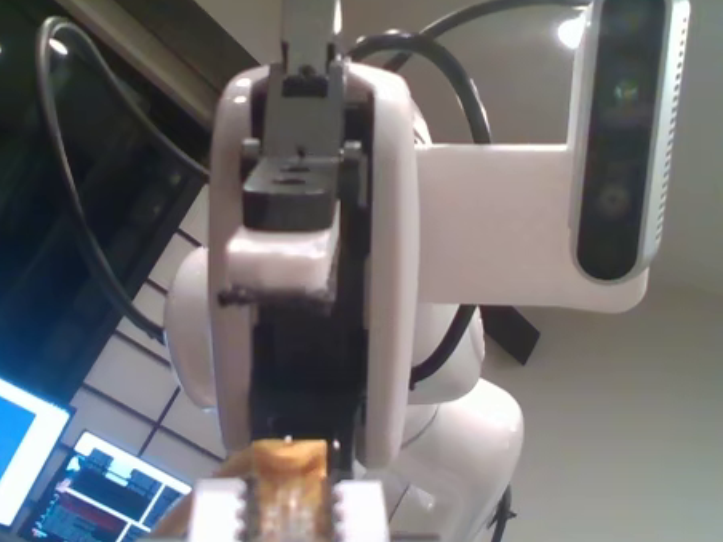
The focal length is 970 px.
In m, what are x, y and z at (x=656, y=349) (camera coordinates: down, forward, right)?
(0.249, 3.168, 0.934)

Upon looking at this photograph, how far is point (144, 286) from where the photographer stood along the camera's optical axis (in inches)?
132.85

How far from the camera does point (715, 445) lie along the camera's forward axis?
2.859 meters

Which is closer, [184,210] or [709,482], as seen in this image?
[709,482]

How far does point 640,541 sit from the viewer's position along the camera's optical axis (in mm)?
2845

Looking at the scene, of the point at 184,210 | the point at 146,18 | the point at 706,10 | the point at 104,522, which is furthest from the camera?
the point at 184,210

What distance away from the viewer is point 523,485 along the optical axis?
10.519 ft

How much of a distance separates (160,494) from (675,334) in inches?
65.86

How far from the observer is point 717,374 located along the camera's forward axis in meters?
2.982

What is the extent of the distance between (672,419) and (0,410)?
1.925 meters

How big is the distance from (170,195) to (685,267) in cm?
173.8

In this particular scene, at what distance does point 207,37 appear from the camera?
117.39 inches

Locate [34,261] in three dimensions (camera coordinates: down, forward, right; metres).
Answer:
(-0.031, 3.125, -1.062)

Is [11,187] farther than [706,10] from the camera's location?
Yes

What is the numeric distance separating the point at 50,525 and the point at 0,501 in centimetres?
38.9

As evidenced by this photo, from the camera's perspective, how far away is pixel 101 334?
324.1cm

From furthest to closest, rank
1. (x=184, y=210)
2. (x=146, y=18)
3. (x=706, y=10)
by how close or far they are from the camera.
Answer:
(x=184, y=210)
(x=146, y=18)
(x=706, y=10)

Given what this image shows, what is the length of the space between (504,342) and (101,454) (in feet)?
5.025

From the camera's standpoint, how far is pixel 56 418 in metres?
2.360

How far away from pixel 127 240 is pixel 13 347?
21.43 inches

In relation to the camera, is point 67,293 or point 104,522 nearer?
point 104,522

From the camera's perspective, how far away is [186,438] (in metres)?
3.299

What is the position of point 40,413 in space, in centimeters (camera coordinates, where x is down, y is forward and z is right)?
(34.6, 233.6, -77.9)
